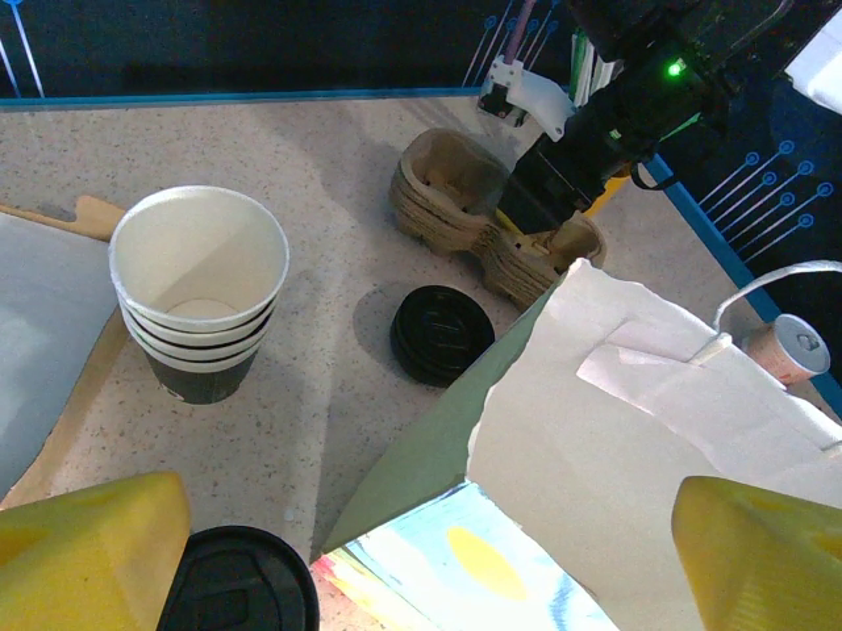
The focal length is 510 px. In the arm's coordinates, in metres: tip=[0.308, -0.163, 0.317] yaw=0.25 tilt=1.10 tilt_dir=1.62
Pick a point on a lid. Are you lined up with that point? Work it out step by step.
Lid: pixel (442, 329)
Going straight down, the gripper lands at: (288, 592)
Offset right in the image ~ 0.116 m
Offset up in the image ~ 0.221 m
Image right, in the arm's axes = (cos(yaw), sin(yaw)) = (cos(0.25), sin(0.25)) = (0.969, 0.247)
Image up, in the arm's axes = (-sin(yaw), cos(yaw)) = (-0.247, 0.969)
Move = offset right * image right + offset up * image up = 0.116 * (0.969, 0.247) + 0.221 * (-0.247, 0.969) = (0.058, 0.243) m
Goal = tip + move = (0.308, -0.163) + (0.058, 0.243) = (0.366, 0.080) m
Distance to move = sqrt(0.058**2 + 0.243**2) = 0.250 m
Lined up (within 0.02 m)? 0.250 >= 0.02, so no
